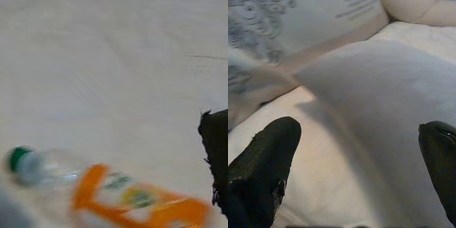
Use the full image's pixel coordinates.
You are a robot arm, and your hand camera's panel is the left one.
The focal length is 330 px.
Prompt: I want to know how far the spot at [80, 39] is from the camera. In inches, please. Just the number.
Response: 24.6

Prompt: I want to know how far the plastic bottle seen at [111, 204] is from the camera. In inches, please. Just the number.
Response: 10.2

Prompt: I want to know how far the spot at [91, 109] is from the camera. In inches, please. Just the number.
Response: 17.2

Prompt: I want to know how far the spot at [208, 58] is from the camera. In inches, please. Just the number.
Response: 22.3

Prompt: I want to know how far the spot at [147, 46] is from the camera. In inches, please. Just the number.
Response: 23.7

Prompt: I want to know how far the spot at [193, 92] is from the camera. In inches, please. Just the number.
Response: 18.9

